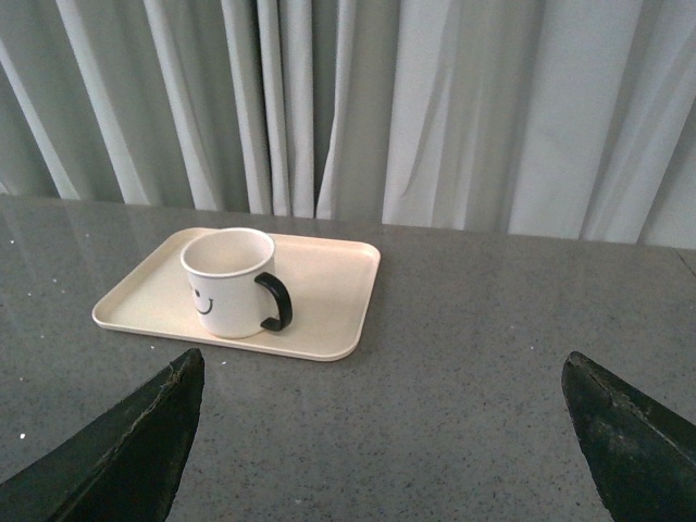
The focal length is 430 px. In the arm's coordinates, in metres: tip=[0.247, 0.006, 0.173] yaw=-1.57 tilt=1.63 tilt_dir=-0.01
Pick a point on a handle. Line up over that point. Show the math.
Handle: pixel (266, 280)
Going straight down, the gripper lands: below the picture
Offset right in the picture ≈ -0.089 m
Offset up in the picture ≈ 0.287 m
Picture right, in the arm's axes = (cos(yaw), sin(yaw)) = (cos(-1.57), sin(-1.57)) = (0.001, -1.000)
Picture up, in the arm's axes = (-sin(yaw), cos(yaw)) = (1.000, 0.001)
Move = offset right × picture right + offset up × picture up = -0.089 × (0.001, -1.000) + 0.287 × (1.000, 0.001) = (0.287, 0.089) m
New position = tip + move = (0.247, 0.006) + (0.287, 0.089) = (0.534, 0.095) m
Distance to move = √(0.287² + 0.089²) = 0.300 m
Lined up before the move (within 0.02 m)? 0.300 ≥ 0.02, so no
